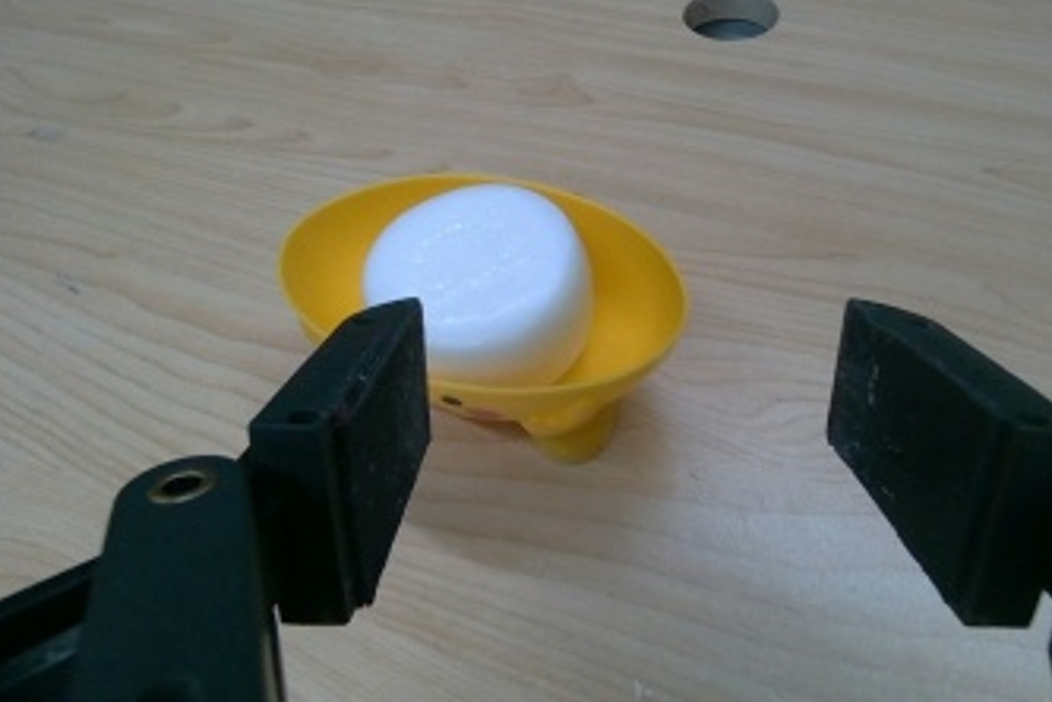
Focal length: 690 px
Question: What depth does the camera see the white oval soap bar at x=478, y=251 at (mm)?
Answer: 194

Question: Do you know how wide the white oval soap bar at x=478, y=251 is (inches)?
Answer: 2.5

